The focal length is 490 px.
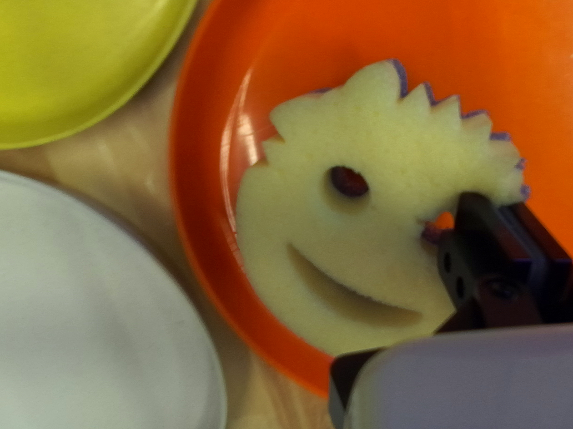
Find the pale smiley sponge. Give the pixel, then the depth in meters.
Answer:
(389, 237), 0.162 meters

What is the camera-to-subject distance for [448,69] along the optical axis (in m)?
0.203

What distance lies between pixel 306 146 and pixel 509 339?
97mm

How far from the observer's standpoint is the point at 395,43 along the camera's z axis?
0.666 ft

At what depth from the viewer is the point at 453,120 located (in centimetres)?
14.2

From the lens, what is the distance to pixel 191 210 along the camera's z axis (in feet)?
0.750

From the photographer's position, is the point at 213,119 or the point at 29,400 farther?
the point at 29,400

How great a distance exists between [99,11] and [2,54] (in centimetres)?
5.4

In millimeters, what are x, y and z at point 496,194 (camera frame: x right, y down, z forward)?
(62, -6, 144)

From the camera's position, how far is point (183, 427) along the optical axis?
0.997 ft

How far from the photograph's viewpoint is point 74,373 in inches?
11.89

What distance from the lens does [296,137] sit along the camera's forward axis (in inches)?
6.29

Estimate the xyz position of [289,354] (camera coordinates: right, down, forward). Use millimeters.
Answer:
(2, 73, 252)

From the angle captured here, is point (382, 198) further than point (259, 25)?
No

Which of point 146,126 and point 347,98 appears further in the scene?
point 146,126

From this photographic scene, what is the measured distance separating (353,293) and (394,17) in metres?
0.113

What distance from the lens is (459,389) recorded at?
0.069m

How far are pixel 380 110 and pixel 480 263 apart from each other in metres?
0.054
